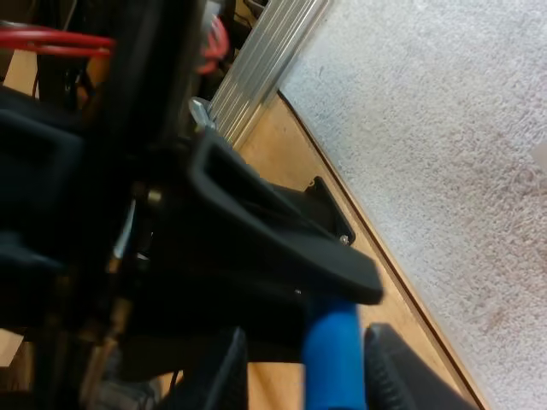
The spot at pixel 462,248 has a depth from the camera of 34.5 centimeters.
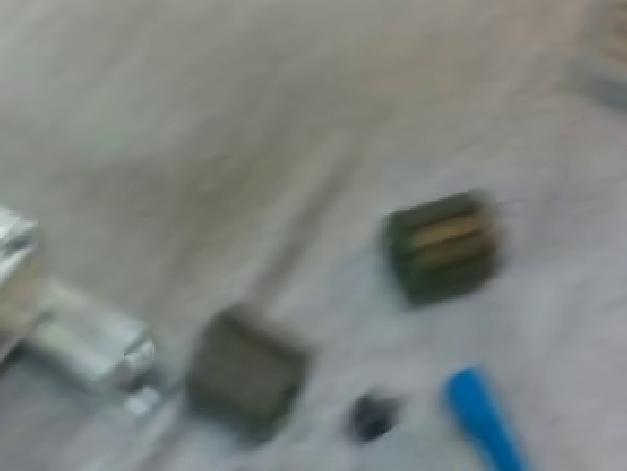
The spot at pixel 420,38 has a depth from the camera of 56.7 centimeters.
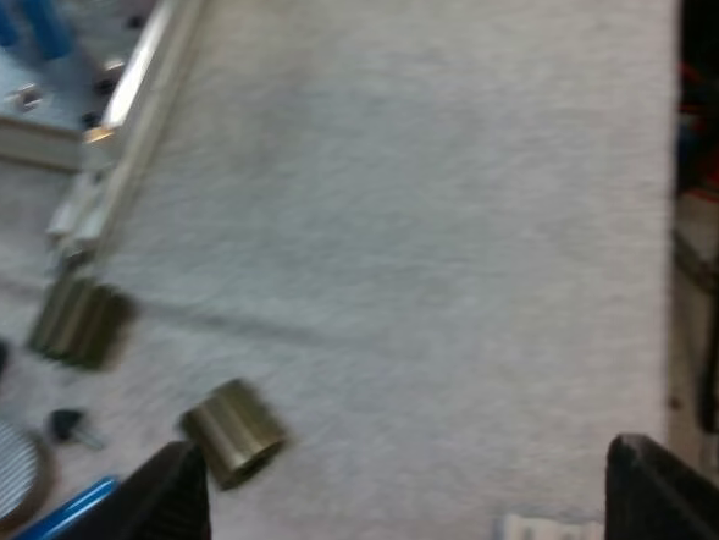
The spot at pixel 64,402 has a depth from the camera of 40.1 centimeters.
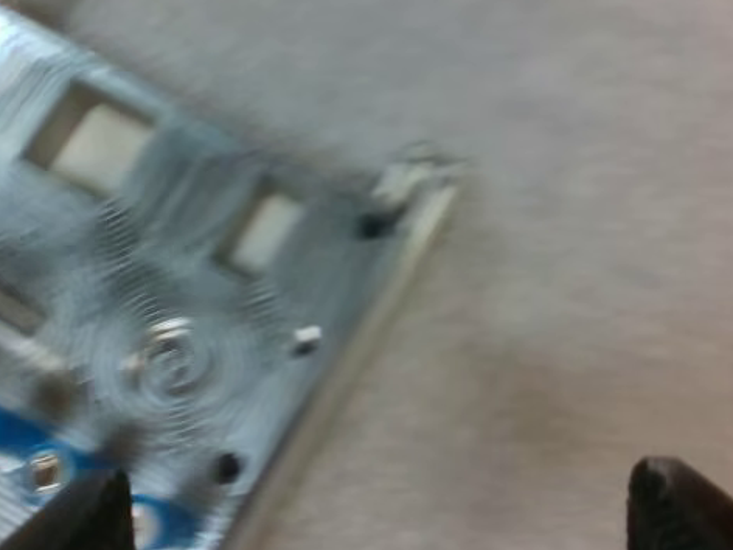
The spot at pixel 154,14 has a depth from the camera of 42.7 centimeters.
